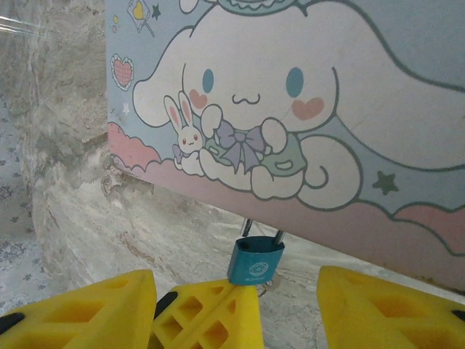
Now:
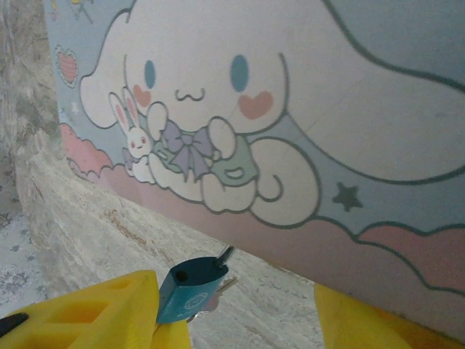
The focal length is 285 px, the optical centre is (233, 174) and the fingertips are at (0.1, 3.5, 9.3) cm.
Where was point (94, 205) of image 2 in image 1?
[107, 228]
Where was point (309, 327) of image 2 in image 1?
[300, 324]
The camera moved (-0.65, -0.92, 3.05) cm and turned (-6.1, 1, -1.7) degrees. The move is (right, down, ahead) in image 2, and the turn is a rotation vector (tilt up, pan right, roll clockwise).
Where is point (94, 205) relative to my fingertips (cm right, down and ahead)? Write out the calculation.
In image 1: (107, 228)
Lens distortion: small
With the camera's turn undone = (107, 228) rotated by (6.1, -1, 1.7) degrees = (102, 194)
Disparity in y = 194 - 205 = -11 px
Pixels from centre = 194 - 174 = 20 px
Depth = (focal length * move down - pixels from centre * move ahead) / disparity = (285 * (-0.92) - 20 * 3.05) / (-11) = (-262.2 - 61) / (-11) = -323.2 / (-11) = 29.4 cm
Right of the camera = (x - centre x) * depth / focal length = (94 - 233) * 29.4 / 285 = -14.3 cm
Down from the camera = (y - centre y) * depth / focal length = (205 - 174) * 29.4 / 285 = 3.2 cm
From the fingertips = (right, down, depth) - fingertips = (-14.3, 3.2, 29.4) - (0.1, 3.5, 9.3) = (-14.4, -0.3, 20.1) cm
Between the fingers? no
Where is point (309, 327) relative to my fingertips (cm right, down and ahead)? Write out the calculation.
In image 1: (300, 324)
Lens distortion: small
With the camera's turn undone = (300, 324) rotated by (6.1, -1, 1.7) degrees = (288, 288)
Disparity in y = 288 - 327 = -39 px
Pixels from centre = 288 - 174 = 114 px
Depth = (focal length * move down - pixels from centre * move ahead) / disparity = (285 * (-0.92) - 114 * 3.05) / (-39) = (-262.2 - 347.7) / (-39) = -609.9 / (-39) = 15.6 cm
Right of the camera = (x - centre x) * depth / focal length = (309 - 233) * 15.6 / 285 = 4.2 cm
Down from the camera = (y - centre y) * depth / focal length = (327 - 174) * 15.6 / 285 = 8.4 cm
From the fingertips = (right, down, depth) - fingertips = (4.2, 8.4, 15.6) - (0.1, 3.5, 9.3) = (4.1, 4.9, 6.3) cm
Between the fingers? no
